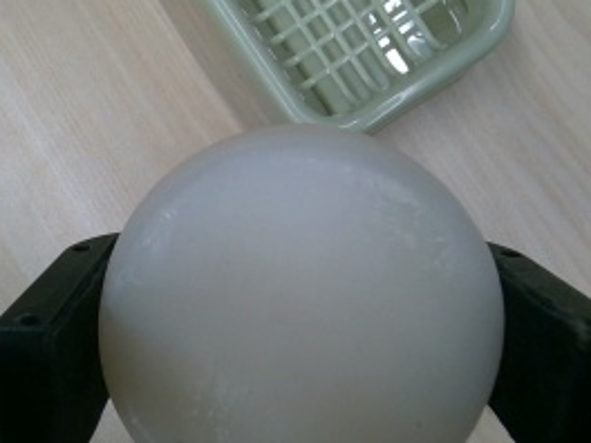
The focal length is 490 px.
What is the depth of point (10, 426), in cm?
6.8
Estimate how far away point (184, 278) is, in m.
0.07
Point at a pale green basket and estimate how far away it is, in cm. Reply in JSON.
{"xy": [357, 32], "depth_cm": 18.0}
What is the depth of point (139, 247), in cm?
7.6
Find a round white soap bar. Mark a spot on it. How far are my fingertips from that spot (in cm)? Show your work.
Where the fingertips would meet: at (277, 256), depth: about 11.2 cm
Round white soap bar: at (303, 300), depth: about 7.2 cm
Ahead = object depth - fingertip depth = 7.2 - 11.2 = -4.0 cm
Right of the fingertips: about 0.1 cm
Down from the fingertips: about 0.4 cm
Straight-line distance = sqrt(ahead^2 + right^2 + down^2) = sqrt((-4.0)^2 + 0.1^2 + 0.4^2) = 4.0 cm
